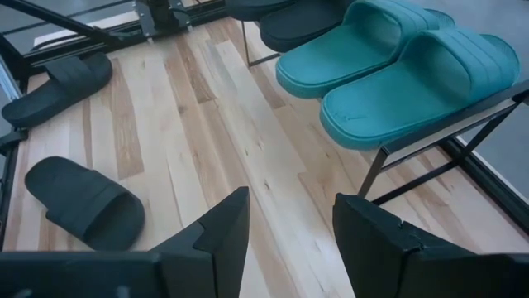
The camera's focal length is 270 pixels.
Operator: If this picture were rotated 90 degrees clockwise, which of the teal slide at (359, 48) or the black slide at (94, 208) would be further left?
Robot: the black slide
Operator: Imagine showing someone this image flipped left-to-right; which object would they see farther right, the teal slide at (359, 48) or the black slide at (94, 208)?
Robot: the black slide
Operator: If the image were cropped to keep only x < width / 2, would the black slide at (94, 208) be cut out?
Robot: no
